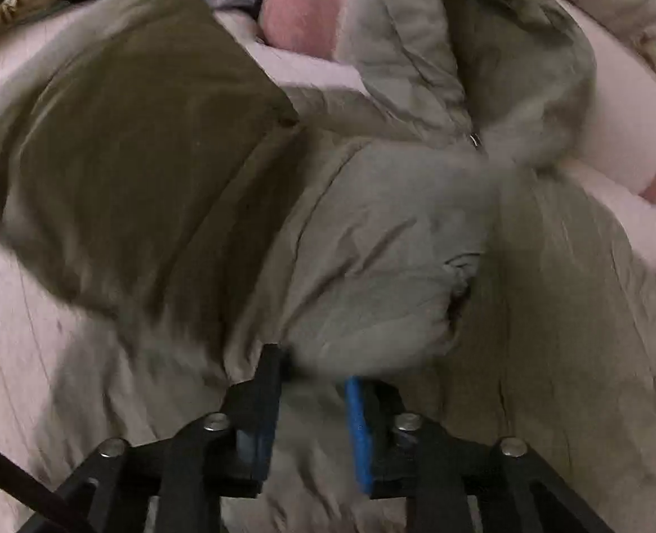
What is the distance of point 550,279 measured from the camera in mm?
218

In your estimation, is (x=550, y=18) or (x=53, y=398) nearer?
(x=53, y=398)

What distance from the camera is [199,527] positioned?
47 mm

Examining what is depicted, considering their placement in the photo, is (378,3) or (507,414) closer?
(507,414)

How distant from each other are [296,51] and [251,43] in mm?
59

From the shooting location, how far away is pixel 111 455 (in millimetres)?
61

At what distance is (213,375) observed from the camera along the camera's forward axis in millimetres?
143

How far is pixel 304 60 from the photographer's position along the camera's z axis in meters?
0.36

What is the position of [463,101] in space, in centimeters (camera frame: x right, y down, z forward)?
(13.0, -15.6, 28.5)

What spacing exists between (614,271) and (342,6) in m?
0.42

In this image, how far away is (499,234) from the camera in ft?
0.73

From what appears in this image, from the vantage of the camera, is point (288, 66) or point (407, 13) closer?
point (407, 13)

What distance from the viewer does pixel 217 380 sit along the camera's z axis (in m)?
0.14

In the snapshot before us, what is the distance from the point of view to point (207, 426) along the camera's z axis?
76 mm

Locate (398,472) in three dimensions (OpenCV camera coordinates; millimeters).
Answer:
(16, 47, 68)

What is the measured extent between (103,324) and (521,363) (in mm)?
250

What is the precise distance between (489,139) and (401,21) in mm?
141
